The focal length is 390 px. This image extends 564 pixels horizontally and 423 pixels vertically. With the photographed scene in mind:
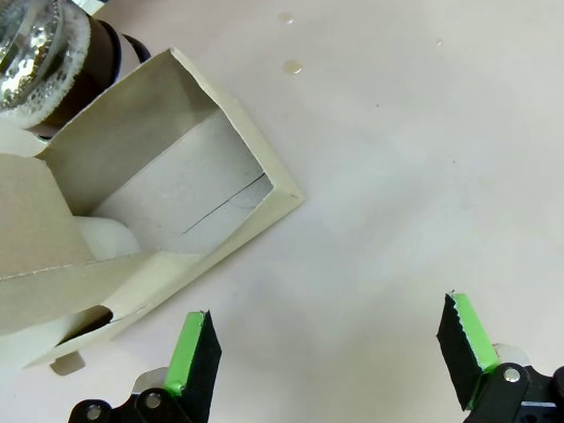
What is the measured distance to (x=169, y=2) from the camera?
0.275 metres

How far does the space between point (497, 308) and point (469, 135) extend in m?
0.110

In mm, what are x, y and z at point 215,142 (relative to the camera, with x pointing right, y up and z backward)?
(-45, 46, -257)

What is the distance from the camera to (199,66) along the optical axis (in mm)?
265

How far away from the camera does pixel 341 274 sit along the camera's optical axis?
0.769 feet

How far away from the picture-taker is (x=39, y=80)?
0.610 feet

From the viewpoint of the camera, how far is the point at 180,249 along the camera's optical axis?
257 mm

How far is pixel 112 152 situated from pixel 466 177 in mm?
216

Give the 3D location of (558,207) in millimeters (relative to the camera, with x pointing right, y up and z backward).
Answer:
(177, 3, -209)

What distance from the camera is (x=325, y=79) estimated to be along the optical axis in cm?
24.5

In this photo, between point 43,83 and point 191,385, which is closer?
point 191,385

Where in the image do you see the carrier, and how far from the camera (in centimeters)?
[166, 205], 26.1 centimeters

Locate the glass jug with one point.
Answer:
(14, 42)

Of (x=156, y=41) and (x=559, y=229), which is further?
(x=156, y=41)

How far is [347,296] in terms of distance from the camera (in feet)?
0.764

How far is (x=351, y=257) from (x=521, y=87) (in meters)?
0.162

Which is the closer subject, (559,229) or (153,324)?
(559,229)

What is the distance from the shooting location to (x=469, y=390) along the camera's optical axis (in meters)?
0.100

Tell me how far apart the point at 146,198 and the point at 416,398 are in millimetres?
225
